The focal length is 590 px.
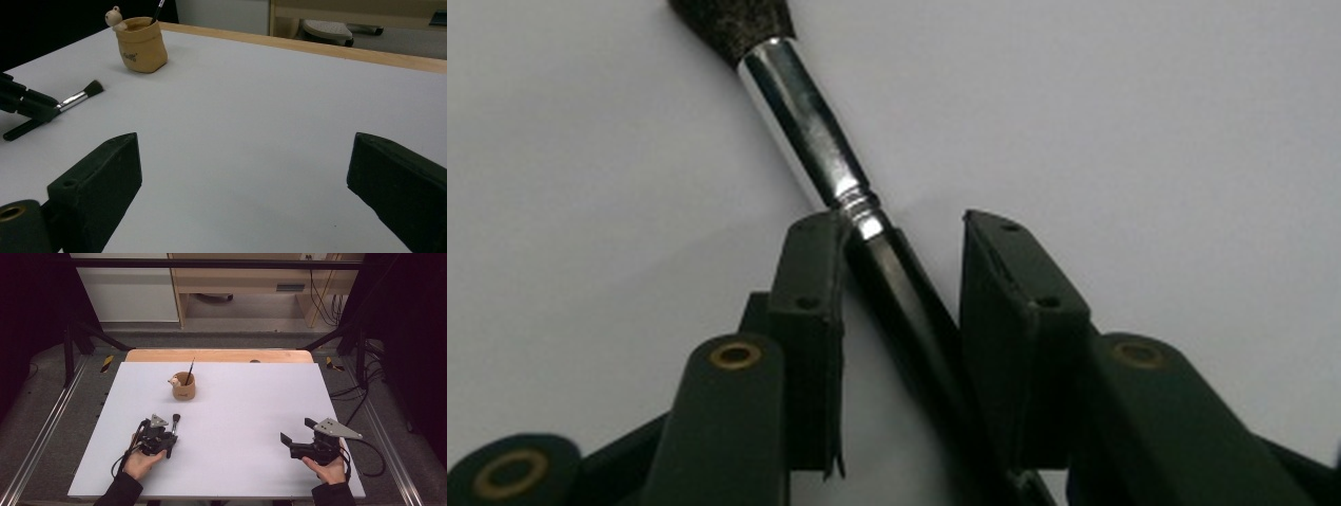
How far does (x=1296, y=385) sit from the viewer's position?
0.116 metres

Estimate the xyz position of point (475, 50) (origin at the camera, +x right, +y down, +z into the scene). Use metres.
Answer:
(-0.091, -0.044, 0.119)

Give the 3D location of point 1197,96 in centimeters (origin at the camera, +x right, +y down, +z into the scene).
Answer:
(6.7, -3.5, 13.5)

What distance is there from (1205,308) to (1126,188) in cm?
2.7

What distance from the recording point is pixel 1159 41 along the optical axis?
13.9 cm

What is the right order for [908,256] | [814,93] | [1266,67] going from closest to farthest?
[908,256] → [814,93] → [1266,67]

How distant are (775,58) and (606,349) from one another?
0.210ft

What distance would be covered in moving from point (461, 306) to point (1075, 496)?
106 millimetres

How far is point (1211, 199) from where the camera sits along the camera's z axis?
0.416 feet

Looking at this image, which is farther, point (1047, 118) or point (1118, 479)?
point (1047, 118)

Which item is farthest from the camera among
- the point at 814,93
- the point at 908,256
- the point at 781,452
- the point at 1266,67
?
the point at 1266,67

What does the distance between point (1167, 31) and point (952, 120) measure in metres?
0.058

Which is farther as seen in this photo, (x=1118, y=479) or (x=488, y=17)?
(x=488, y=17)

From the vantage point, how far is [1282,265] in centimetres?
12.4

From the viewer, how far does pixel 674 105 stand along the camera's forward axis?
0.394 feet

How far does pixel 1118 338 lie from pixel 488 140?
0.396ft

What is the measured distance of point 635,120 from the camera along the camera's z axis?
118mm

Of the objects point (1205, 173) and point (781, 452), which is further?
point (1205, 173)

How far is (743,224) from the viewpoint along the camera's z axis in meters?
0.113

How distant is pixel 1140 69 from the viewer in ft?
0.446

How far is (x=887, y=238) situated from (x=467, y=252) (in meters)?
0.080

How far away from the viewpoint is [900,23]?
13.3cm

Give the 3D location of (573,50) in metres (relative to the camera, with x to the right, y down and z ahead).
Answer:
(-0.070, -0.044, 0.122)
